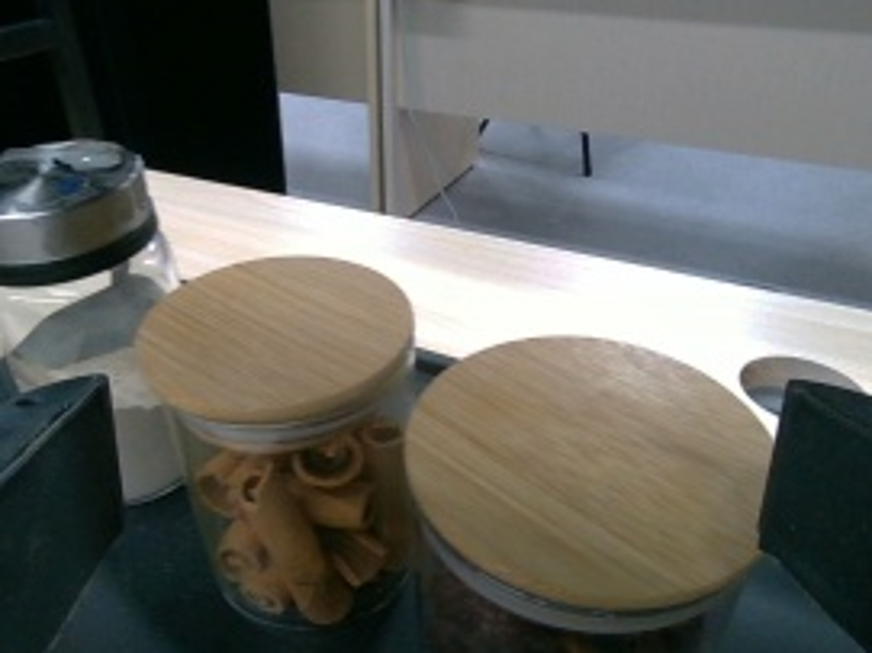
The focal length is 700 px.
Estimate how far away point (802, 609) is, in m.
0.198
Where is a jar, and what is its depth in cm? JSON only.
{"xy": [49, 210], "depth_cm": 17.6}
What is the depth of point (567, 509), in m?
0.118
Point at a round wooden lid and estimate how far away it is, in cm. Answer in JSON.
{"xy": [587, 458], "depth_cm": 12.7}
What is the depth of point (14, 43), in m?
0.274
